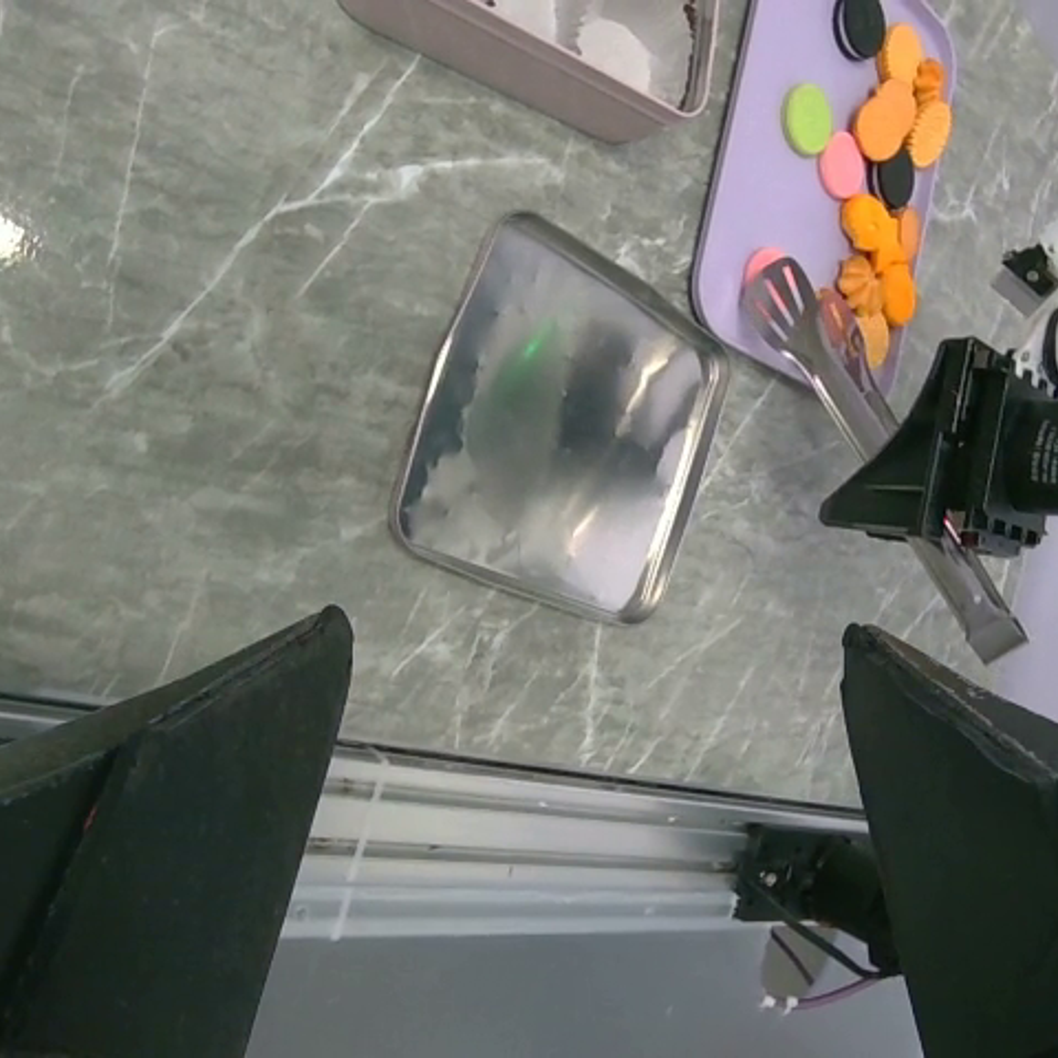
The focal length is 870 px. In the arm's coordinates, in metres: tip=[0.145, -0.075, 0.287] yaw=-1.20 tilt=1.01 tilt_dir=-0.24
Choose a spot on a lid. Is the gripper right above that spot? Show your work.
Lid: pixel (574, 397)
Where the gripper would land: (167, 516)
Offset right in the image ≈ 0.209 m
Offset up in the image ≈ 0.054 m
Image right, in the arm's axes = (cos(yaw), sin(yaw)) = (cos(-1.20), sin(-1.20)) = (0.362, -0.932)
Image up, in the arm's axes = (-sin(yaw), cos(yaw)) = (0.932, 0.362)
Move = offset right × image right + offset up × image up = 0.209 × (0.362, -0.932) + 0.054 × (0.932, 0.362) = (0.126, -0.175) m
New position = tip + move = (0.145, -0.075) + (0.126, -0.175) = (0.271, -0.250) m
Distance to move = √(0.126² + (-0.175)²) = 0.216 m
Lined up (within 0.02 m)? 0.216 ≥ 0.02, so no
